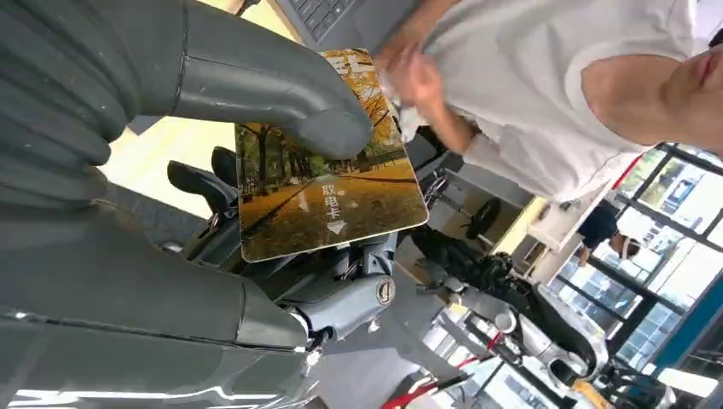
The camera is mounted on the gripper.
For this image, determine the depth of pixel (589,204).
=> 243.8 cm
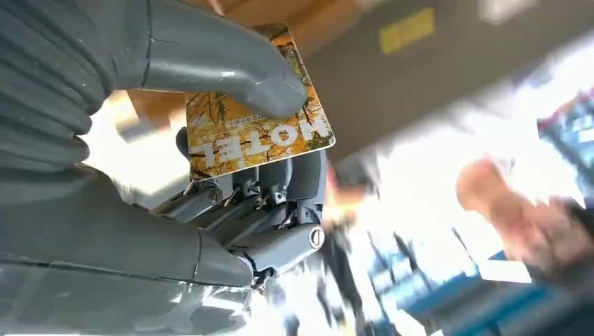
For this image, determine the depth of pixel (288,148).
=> 12.3 cm
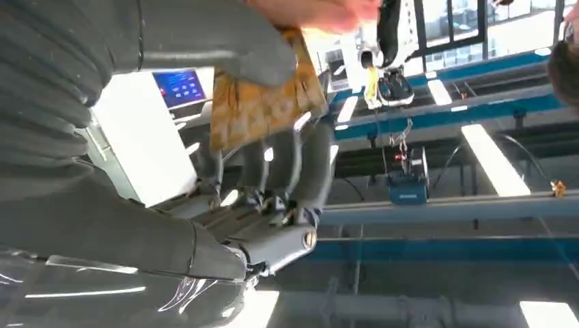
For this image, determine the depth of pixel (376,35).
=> 165.4 cm
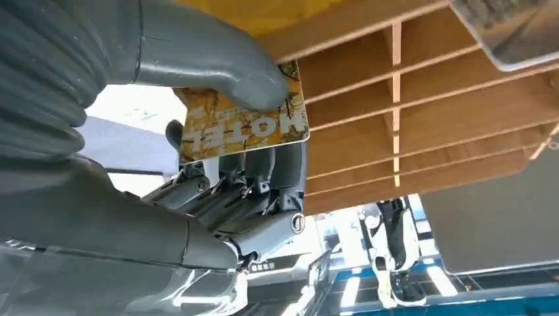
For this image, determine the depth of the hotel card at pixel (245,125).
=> 12.4 cm
